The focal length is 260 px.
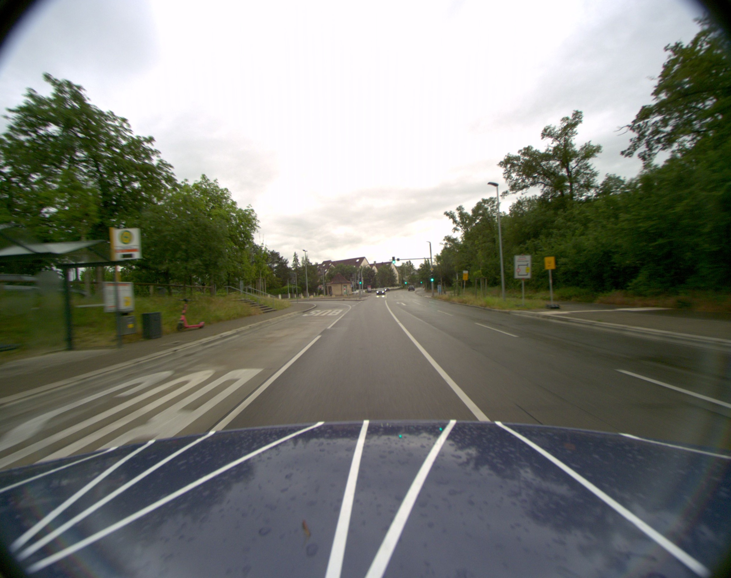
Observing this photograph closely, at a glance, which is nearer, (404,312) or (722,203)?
(722,203)

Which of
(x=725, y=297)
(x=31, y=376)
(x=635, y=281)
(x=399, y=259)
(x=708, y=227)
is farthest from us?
(x=399, y=259)

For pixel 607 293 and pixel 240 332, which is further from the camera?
pixel 607 293

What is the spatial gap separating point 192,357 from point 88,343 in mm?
3701

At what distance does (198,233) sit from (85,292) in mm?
4766

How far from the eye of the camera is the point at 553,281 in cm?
2185

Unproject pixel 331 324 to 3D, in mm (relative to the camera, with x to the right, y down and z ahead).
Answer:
(-1706, 1571, 12293)

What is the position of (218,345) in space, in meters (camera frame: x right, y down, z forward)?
(-4.70, 1.69, 8.14)

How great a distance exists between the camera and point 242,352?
23.8 ft

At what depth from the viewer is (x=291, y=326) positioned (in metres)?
12.2

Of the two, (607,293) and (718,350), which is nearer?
(718,350)

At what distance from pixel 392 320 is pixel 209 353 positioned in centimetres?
827

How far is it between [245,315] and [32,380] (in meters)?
10.2

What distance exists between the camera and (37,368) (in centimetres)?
571

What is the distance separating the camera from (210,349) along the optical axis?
775 cm

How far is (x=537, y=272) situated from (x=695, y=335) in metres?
19.5

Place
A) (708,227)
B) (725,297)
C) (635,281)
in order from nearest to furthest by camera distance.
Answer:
(708,227) < (725,297) < (635,281)

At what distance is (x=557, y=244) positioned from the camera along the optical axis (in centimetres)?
2184

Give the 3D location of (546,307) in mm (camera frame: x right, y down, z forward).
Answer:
(9382, 792, 13395)

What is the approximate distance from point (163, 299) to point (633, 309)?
75.9 ft

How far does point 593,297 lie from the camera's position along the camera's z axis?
1753 centimetres

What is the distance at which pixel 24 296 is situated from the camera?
808 centimetres

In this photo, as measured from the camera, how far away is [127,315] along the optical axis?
25.6ft
